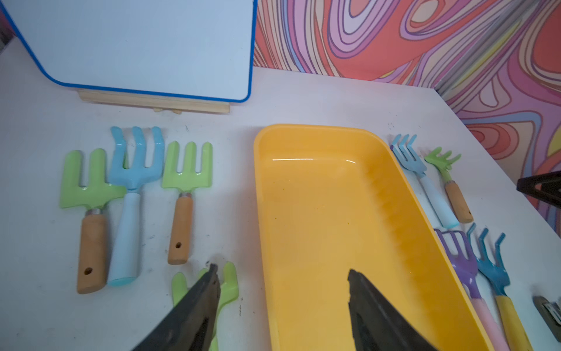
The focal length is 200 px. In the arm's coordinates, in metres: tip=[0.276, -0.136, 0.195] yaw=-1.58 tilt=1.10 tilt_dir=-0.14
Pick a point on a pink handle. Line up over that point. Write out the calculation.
Pink handle: pixel (484, 313)
Where the gripper would land: (244, 306)
Gap right in the picture ≈ 0.363 m
Gap up in the picture ≈ -0.006 m
Picture right, in the arm's axes = (cos(yaw), sin(yaw)) = (cos(-1.58), sin(-1.58)) = (-0.009, -1.000)
Picture up, in the arm's axes = (-sin(yaw), cos(yaw)) = (1.000, -0.009)
Move = gap right × picture right + gap up × picture up = 0.363 × (-0.009, -1.000) + (-0.006) × (1.000, -0.009) = (-0.009, -0.363) m
Target = tip + move = (0.276, -0.136) + (-0.009, -0.363) = (0.267, -0.499) m
Distance to move = √((-0.009)² + (-0.363)²) = 0.363 m
Lined up already (within 0.02 m)? 0.363 ≥ 0.02, so no
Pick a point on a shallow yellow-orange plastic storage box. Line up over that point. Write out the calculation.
Shallow yellow-orange plastic storage box: pixel (342, 215)
Where the gripper would land: (244, 306)
Gap right in the picture ≈ 0.153 m
Gap up in the picture ≈ 0.126 m
Picture right, in the arm's axes = (cos(yaw), sin(yaw)) = (cos(-1.58), sin(-1.58)) = (-0.009, -1.000)
Picture up, in the arm's axes = (-sin(yaw), cos(yaw)) = (1.000, -0.009)
Move = gap right × picture right + gap up × picture up = 0.153 × (-0.009, -1.000) + 0.126 × (1.000, -0.009) = (0.125, -0.154) m
Target = tip + move = (0.276, -0.136) + (0.125, -0.154) = (0.401, -0.290) m
Distance to move = √(0.125² + (-0.154)²) = 0.198 m
Lined up already (within 0.02 m)? 0.198 ≥ 0.02, so no
